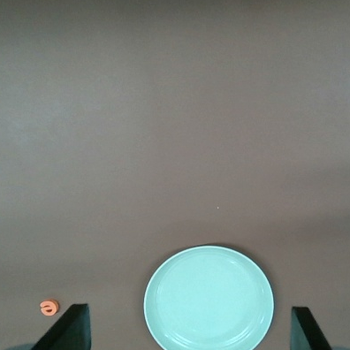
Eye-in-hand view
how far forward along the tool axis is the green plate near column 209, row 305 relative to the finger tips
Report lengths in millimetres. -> ~364mm
